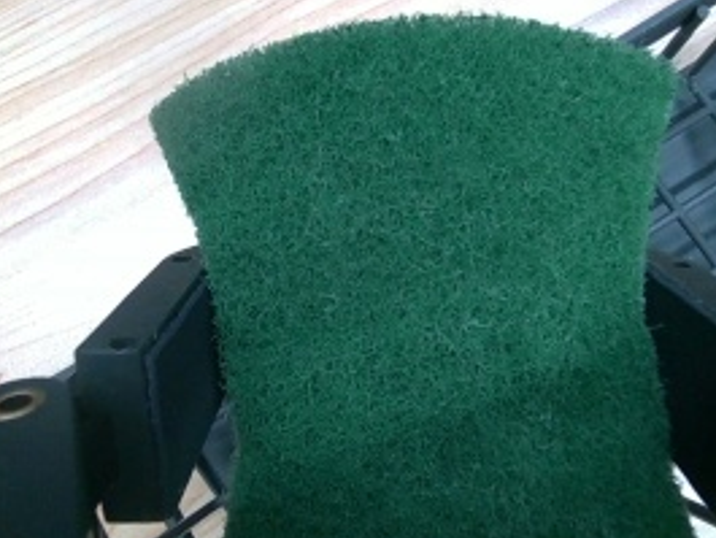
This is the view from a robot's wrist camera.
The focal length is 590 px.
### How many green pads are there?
Just one.

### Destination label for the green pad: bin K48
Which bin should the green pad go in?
Bin K48.

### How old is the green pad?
I can't tell its age from the photo.

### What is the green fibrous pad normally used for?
A pad like that is normally used for scrubbing dishes and other surfaces clean.

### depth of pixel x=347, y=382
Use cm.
7 cm

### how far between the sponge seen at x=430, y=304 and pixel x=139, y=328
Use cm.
4 cm

